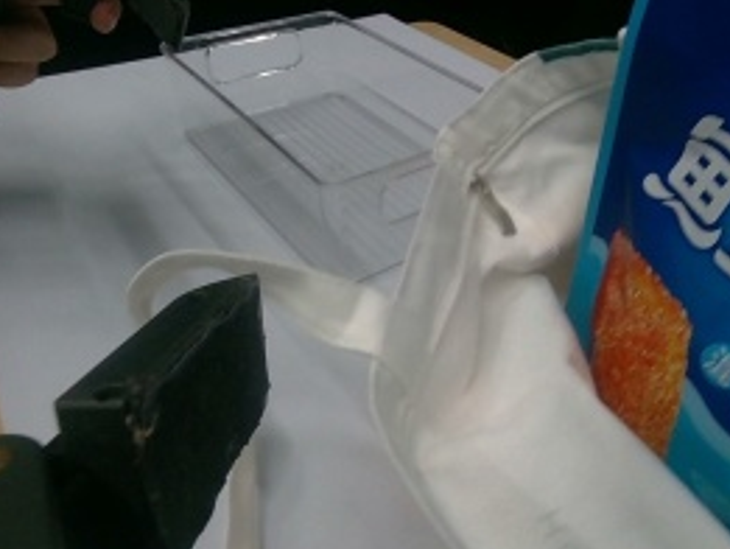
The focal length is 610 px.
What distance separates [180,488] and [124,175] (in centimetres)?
46.6

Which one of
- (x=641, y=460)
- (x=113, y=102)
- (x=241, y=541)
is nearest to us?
(x=641, y=460)

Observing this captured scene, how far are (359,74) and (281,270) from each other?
0.477m

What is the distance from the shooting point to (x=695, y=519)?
184 mm

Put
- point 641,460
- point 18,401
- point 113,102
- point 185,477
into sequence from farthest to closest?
1. point 113,102
2. point 18,401
3. point 641,460
4. point 185,477

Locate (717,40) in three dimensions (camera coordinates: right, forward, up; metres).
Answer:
(0.112, 0.181, 0.075)

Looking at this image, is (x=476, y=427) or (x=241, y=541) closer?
(x=476, y=427)

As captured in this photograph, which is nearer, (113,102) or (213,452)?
(213,452)

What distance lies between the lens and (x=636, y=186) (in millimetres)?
226

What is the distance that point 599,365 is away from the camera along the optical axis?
25.5 centimetres

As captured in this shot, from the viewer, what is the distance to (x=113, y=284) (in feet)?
1.307

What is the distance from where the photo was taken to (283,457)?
291 mm

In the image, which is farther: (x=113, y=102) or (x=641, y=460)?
(x=113, y=102)

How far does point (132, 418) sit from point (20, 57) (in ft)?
1.168

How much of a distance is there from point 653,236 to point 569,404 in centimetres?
7.0

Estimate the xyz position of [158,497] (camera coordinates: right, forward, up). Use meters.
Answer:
(-0.022, 0.069, -0.024)

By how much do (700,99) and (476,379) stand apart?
13.9 cm

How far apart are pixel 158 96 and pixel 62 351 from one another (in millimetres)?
329

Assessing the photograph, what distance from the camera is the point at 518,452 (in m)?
0.208

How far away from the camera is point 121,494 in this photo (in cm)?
6.8

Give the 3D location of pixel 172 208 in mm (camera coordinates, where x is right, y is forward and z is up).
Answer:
(-136, 460, 47)

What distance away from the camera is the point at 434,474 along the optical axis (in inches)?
8.38

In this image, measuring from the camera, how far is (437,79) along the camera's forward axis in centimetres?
63.3
